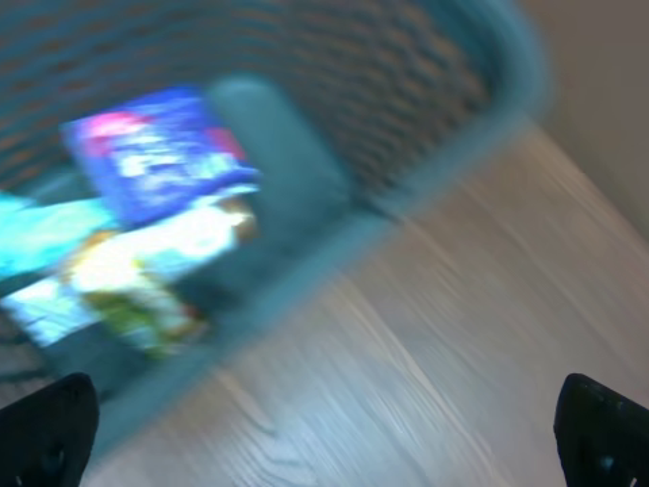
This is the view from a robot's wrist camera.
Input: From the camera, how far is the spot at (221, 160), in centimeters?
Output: 42 cm
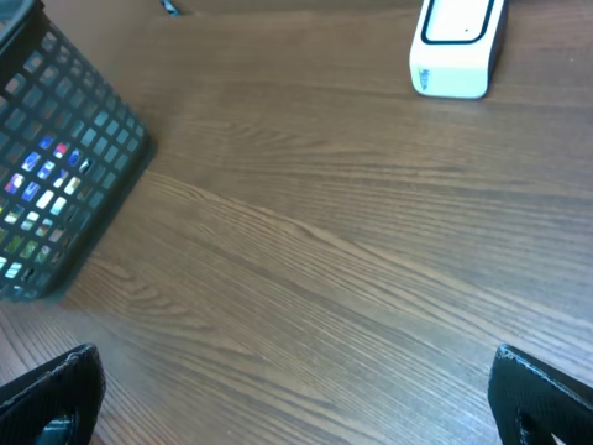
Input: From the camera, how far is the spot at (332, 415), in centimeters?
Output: 39 cm
